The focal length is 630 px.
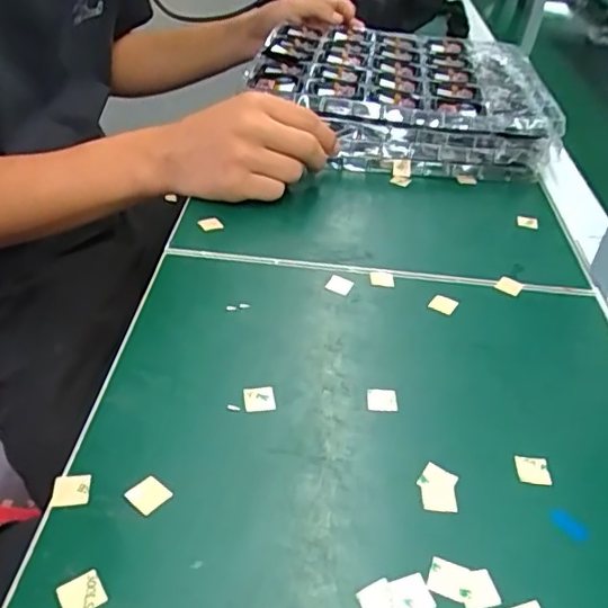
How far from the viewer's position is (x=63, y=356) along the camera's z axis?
25.36 inches

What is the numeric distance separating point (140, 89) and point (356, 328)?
2.066 feet

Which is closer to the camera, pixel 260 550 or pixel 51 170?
pixel 260 550

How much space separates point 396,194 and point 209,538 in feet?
1.178

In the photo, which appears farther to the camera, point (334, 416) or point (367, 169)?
point (367, 169)

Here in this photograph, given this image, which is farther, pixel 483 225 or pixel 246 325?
pixel 483 225

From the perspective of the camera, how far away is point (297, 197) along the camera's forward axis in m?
0.518

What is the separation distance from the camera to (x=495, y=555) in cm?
27.4

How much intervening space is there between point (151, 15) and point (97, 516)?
77.4 centimetres

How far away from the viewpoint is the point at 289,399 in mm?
337

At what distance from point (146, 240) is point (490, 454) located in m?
0.563

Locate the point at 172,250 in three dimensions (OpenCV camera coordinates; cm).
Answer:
(-9.1, -3.7, 44.1)

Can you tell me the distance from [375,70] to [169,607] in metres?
0.523

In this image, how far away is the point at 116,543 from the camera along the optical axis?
0.873 ft

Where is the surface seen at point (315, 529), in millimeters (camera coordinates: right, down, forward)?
(5, 99, 280)

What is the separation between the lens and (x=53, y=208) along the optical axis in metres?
0.524

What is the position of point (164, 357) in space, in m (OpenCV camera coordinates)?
(-0.078, 0.030, 0.358)

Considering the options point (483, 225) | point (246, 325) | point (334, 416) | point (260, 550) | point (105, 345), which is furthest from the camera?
point (105, 345)

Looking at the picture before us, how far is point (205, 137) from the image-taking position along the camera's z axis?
0.481m

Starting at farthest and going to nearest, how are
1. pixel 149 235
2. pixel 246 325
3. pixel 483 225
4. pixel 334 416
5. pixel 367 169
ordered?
pixel 149 235
pixel 367 169
pixel 483 225
pixel 246 325
pixel 334 416

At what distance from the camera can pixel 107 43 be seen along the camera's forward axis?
76.8cm

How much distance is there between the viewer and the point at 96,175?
50.4 cm

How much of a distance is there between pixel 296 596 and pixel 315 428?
0.087m
